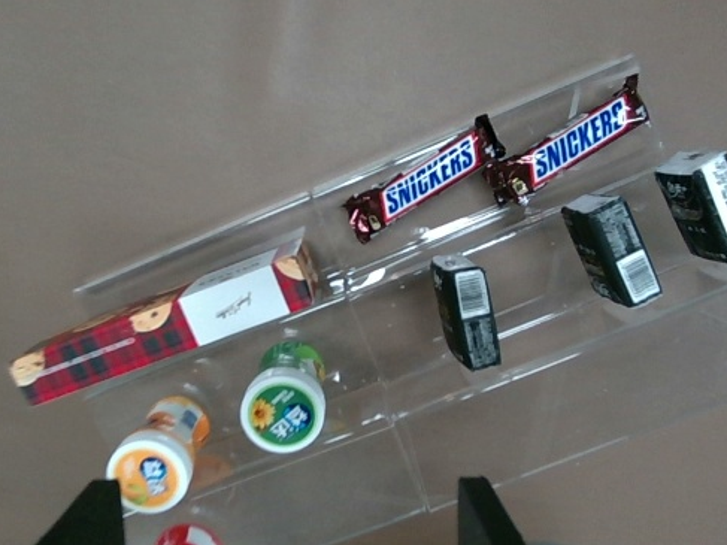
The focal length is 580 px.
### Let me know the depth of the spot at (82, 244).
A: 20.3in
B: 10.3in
A

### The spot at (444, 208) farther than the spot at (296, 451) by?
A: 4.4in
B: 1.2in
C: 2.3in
A

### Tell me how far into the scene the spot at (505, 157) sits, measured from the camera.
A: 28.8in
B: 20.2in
B

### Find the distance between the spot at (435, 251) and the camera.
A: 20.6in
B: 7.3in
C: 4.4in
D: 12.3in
A

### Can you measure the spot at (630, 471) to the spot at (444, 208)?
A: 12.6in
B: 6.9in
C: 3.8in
A

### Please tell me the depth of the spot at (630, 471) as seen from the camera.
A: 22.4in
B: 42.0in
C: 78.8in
A

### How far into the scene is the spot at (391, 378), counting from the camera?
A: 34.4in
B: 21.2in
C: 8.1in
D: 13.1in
B

